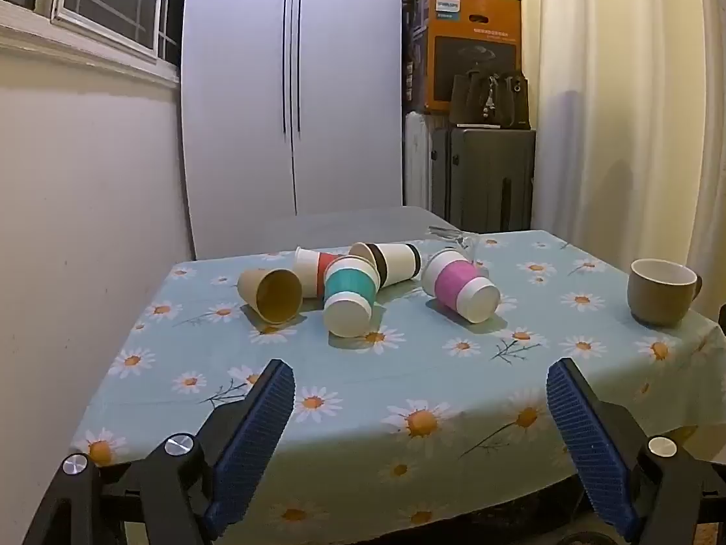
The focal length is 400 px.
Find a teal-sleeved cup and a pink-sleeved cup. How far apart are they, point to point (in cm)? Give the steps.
Teal-sleeved cup: pixel (350, 279), depth ≈ 47.3 cm
Pink-sleeved cup: pixel (452, 279), depth ≈ 50.0 cm
Offset in the image plane ≈ 12.2 cm
Depth offset = 50.0 - 47.3 = 2.7 cm
Straight-line distance = √(offset in the image plane² + depth offset²) = √(12.2² + 2.7²) = 12.5 cm
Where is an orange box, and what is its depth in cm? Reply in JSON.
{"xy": [462, 32], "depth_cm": 141.4}
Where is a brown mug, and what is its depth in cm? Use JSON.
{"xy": [661, 287], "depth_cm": 44.1}
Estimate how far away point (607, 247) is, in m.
1.24
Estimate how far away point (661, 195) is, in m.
1.00
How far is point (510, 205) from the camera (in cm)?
147.1
